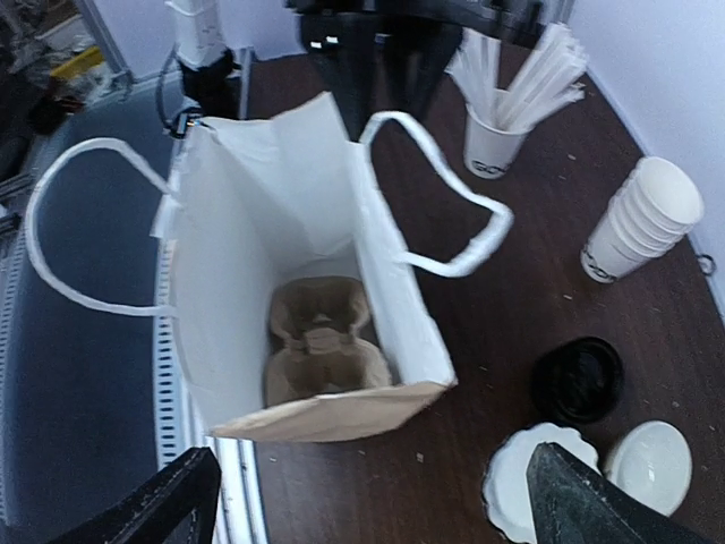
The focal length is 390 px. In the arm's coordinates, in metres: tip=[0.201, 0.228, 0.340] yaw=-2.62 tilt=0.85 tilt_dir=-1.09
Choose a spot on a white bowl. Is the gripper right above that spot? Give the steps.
White bowl: pixel (648, 465)
Spot straight below the gripper: (362, 447)
Error right in the picture ~ 0.340 m
Error up in the picture ~ -0.064 m
Picture right, in the arm's axes = (cos(yaw), sin(yaw)) = (cos(-2.62), sin(-2.62)) = (-0.867, -0.498)
Picture up, in the arm's axes = (-sin(yaw), cos(yaw)) = (0.498, -0.867)
Move = error right * picture right + error up * picture up = 0.340 * (-0.867, -0.498) + (-0.064) * (0.498, -0.867) = (-0.327, -0.114) m
Goal = tip + move = (0.201, 0.228) + (-0.327, -0.114) = (-0.126, 0.114) m
Length of the move = sqrt((-0.327)**2 + (-0.114)**2) = 0.346 m
Lined up (within 0.02 m)? 0.346 >= 0.02, so no
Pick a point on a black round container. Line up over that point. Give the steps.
Black round container: pixel (578, 380)
Spot straight below the gripper: (362, 447)
Error right in the picture ~ 0.223 m
Error up in the picture ~ 0.052 m
Picture right, in the arm's axes = (cos(yaw), sin(yaw)) = (cos(-2.62), sin(-2.62)) = (-0.867, -0.498)
Picture up, in the arm's axes = (-sin(yaw), cos(yaw)) = (0.498, -0.867)
Move = error right * picture right + error up * picture up = 0.223 * (-0.867, -0.498) + 0.052 * (0.498, -0.867) = (-0.167, -0.156) m
Goal = tip + move = (0.201, 0.228) + (-0.167, -0.156) = (0.034, 0.072) m
Length of the move = sqrt((-0.167)**2 + (-0.156)**2) = 0.229 m
Lined up before the move (within 0.02 m)? 0.229 >= 0.02, so no
